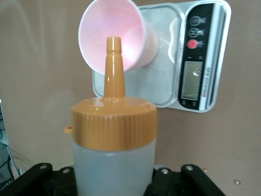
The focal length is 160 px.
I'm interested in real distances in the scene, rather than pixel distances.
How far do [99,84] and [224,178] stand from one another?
261 mm

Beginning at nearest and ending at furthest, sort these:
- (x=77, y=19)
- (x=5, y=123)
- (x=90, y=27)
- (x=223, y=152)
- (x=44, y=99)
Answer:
(x=90, y=27) → (x=223, y=152) → (x=77, y=19) → (x=44, y=99) → (x=5, y=123)

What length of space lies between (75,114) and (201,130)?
232 mm

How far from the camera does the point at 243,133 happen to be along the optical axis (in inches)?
9.05

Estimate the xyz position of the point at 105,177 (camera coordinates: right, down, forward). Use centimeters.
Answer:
(-1.4, 4.1, 8.1)

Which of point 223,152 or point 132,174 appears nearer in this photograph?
point 132,174

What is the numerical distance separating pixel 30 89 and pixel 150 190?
0.453 metres

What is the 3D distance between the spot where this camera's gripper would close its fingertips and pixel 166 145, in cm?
14.8

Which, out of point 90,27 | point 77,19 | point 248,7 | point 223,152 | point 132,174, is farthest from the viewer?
point 77,19

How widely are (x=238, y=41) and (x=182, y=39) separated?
0.241 ft

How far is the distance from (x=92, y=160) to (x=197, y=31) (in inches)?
8.21

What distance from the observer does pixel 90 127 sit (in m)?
0.068

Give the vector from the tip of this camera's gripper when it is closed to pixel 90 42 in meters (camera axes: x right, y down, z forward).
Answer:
(-0.036, -0.124, 0.016)

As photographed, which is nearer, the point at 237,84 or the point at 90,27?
the point at 90,27

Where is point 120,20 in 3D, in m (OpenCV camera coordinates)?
(-0.014, -0.097, 0.194)

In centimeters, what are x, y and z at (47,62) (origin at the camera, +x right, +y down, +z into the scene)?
(-20.1, -8.7, 37.5)

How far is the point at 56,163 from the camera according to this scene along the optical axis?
45.3 centimetres

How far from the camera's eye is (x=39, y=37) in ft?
1.208

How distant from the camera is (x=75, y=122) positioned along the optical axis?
0.242 ft

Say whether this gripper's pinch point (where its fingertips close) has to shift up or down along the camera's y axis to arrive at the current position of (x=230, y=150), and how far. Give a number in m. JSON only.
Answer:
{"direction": "down", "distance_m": 0.020}

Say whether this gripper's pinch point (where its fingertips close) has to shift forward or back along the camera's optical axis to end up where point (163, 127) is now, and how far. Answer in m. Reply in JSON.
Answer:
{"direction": "forward", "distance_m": 0.119}

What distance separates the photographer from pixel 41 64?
38.6 cm

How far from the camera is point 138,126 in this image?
83 millimetres

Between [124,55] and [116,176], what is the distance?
0.187 m

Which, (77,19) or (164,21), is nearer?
(164,21)

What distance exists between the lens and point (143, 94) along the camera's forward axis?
9.68 inches

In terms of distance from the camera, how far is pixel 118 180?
0.271ft
